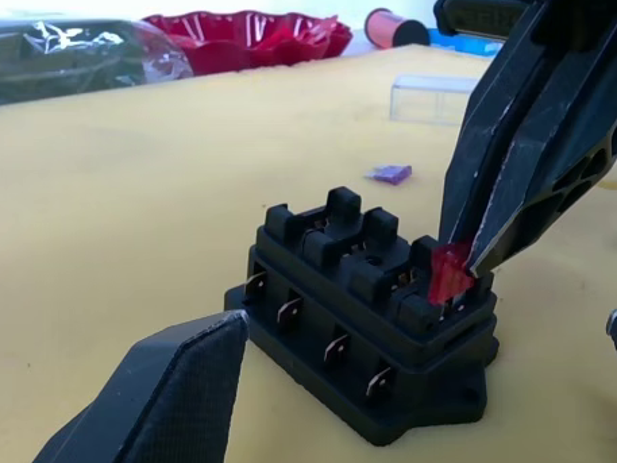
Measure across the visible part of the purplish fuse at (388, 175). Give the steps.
Actual size ~ 2.2 cm
Endpoints: (367, 175), (411, 175)
Size in pixels = 411 - 367 = 44 px
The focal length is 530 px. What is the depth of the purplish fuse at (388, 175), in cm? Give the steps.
Depth = focal length * actual size / size in pixels = 530 * 2.2 / 44 = 26.5 cm
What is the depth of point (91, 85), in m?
0.433
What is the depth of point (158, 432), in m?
0.064
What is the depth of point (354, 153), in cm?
30.9
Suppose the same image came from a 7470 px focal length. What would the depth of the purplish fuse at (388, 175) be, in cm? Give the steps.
Depth = focal length * actual size / size in pixels = 7470 * 2.2 / 44 = 373.5 cm
